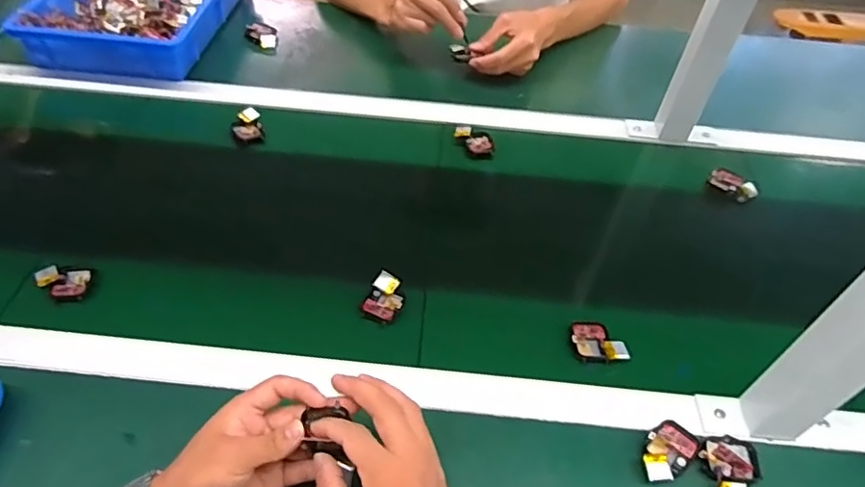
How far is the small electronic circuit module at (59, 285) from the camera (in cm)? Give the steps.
Endpoints: (33, 278), (91, 285)
Physical span ≈ 6.0 cm
Span in the image = √((91 − 33)² + (285 − 278)²) = 58 px
Focal length ≈ 580 px
Distance from the camera = focal length × physical span / span in the image = 580 × 6.0 / 58 = 60.0 cm
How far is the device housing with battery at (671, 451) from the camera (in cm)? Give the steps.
Endpoints: (670, 420), (670, 481)
Physical span ≈ 5.2 cm
Span in the image = 481 − 420 = 61 px
Distance from the camera = focal length × physical span / span in the image = 580 × 5.2 / 61 = 49.4 cm
